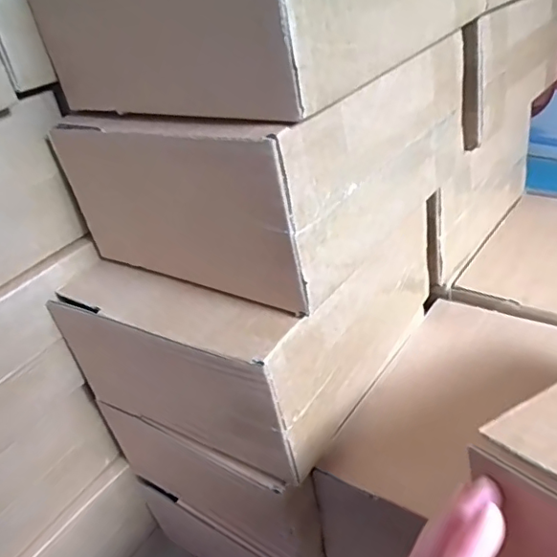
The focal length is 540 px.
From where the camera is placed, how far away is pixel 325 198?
0.346 meters

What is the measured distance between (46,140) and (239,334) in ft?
0.726

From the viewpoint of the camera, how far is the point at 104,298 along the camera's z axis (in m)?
0.452

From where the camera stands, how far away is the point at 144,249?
1.511ft

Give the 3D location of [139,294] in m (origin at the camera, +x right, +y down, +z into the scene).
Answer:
(-0.115, 0.013, 0.448)

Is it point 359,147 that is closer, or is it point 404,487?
point 359,147

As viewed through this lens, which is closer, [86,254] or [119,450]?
[86,254]

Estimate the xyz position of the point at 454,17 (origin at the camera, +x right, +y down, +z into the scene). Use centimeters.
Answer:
(13.2, -19.7, 40.9)

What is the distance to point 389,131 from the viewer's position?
393mm

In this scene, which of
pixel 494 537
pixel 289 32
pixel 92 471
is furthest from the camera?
pixel 92 471

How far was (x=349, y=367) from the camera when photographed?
1.434 ft

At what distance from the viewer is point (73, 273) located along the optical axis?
47.8 centimetres

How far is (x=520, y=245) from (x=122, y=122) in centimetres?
47.3

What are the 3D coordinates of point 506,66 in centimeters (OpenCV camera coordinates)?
(23.0, -21.3, 54.6)

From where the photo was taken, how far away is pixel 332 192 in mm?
352

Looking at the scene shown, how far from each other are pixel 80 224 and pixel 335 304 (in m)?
0.238

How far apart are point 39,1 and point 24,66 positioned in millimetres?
48

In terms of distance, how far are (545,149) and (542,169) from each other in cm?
3.1

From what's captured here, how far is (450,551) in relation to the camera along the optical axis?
239mm

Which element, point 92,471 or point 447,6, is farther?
point 92,471

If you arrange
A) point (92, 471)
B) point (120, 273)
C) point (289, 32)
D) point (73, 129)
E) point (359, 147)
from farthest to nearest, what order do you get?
point (92, 471) > point (120, 273) > point (73, 129) > point (359, 147) > point (289, 32)

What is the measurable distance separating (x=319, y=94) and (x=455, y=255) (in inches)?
13.67

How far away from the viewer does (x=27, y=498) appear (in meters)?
0.510
